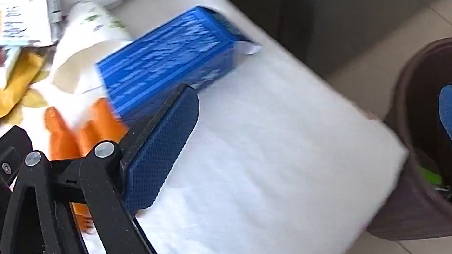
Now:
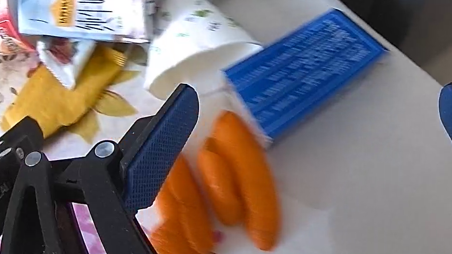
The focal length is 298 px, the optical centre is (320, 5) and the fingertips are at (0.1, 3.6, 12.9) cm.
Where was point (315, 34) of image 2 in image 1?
[173, 29]
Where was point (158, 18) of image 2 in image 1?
[62, 25]
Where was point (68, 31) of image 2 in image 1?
out of view
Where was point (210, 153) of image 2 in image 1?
[88, 132]
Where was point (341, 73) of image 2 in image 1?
[187, 62]
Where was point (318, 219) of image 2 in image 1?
[175, 196]
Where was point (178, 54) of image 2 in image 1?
[68, 53]
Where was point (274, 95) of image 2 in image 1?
[127, 82]
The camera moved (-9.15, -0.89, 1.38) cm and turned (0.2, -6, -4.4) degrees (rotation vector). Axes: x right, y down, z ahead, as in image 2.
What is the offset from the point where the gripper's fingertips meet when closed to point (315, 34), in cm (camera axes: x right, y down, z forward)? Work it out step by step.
Match in image 1: (173, 29)
Lens distortion: too large to triangulate
Depth ~ 21.4 cm
Right of the camera = (x - centre x) * depth / focal length = (315 - 320) * 21.4 / 298 = -0.4 cm
Down from the camera = (y - centre y) * depth / focal length = (34 - 5) * 21.4 / 298 = 2.1 cm
Offset = (right, down, depth) - fingertips = (-0.4, 2.1, 21.4) - (0.1, 3.6, 12.9) = (-0.5, -1.5, 8.5) cm
Would the fingertips close on that exact spot? no
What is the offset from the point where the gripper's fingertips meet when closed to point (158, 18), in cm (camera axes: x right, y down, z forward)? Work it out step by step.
Match in image 1: (62, 25)
Lens distortion: too large to triangulate
Depth ~ 21.1 cm
Right of the camera ~ -12.9 cm
Down from the camera ~ 1.1 cm
Offset = (right, down, depth) - fingertips = (-12.9, 1.1, 21.1) - (0.1, 3.6, 12.9) = (-13.0, -2.5, 8.2) cm
Would the fingertips close on that exact spot? no
